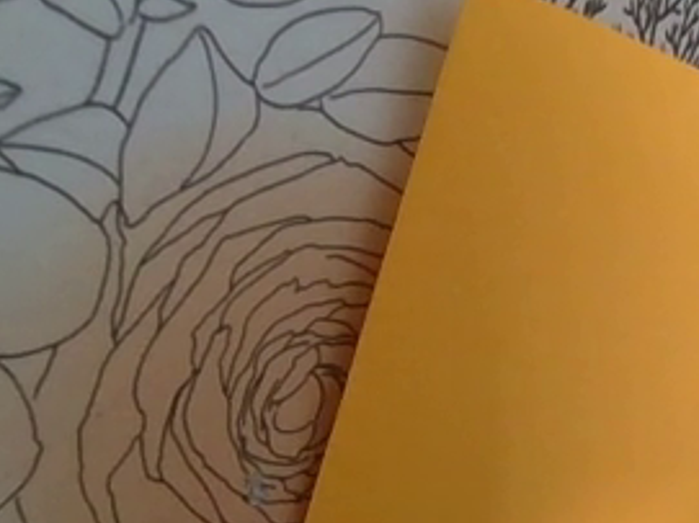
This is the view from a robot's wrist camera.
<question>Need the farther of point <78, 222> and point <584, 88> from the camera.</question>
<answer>point <584, 88></answer>
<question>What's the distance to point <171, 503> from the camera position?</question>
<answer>7.3 cm</answer>
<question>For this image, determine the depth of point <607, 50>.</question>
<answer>8.7 cm</answer>
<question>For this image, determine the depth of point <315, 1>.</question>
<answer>7.1 cm</answer>
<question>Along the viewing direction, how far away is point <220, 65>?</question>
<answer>6.7 cm</answer>
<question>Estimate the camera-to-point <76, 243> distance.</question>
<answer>6.4 cm</answer>
